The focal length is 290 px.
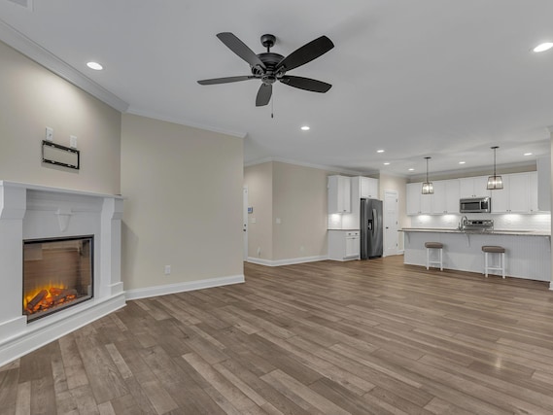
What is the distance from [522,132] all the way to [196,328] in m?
6.20

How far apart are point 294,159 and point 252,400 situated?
6.16m

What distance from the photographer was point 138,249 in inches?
166

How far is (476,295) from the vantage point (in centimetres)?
447

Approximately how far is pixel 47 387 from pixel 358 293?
384 centimetres

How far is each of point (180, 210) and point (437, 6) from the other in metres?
3.97

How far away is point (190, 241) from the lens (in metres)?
4.70

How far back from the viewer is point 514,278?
5.86m

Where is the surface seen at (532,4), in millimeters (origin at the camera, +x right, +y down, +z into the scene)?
(1837, -1459, 2076)

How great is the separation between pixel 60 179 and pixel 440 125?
17.9ft

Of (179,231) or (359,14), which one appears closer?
(359,14)

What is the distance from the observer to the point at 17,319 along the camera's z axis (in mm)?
2535

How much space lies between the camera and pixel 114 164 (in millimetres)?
3979

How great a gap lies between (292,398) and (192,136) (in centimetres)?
403

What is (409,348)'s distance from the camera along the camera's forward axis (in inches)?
104

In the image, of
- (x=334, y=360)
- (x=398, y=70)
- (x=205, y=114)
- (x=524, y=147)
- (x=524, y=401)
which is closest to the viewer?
(x=524, y=401)

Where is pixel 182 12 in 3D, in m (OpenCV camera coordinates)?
(-0.71, -1.48, 2.22)

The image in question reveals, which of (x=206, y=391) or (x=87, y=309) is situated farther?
(x=87, y=309)

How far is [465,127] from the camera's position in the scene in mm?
4933

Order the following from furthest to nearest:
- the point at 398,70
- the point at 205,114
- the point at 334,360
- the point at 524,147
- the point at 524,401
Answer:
1. the point at 524,147
2. the point at 205,114
3. the point at 398,70
4. the point at 334,360
5. the point at 524,401

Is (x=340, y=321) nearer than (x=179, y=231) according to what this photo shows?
Yes

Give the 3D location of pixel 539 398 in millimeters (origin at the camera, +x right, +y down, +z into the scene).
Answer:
(1737, 1262, 1905)

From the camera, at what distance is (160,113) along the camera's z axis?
4351mm
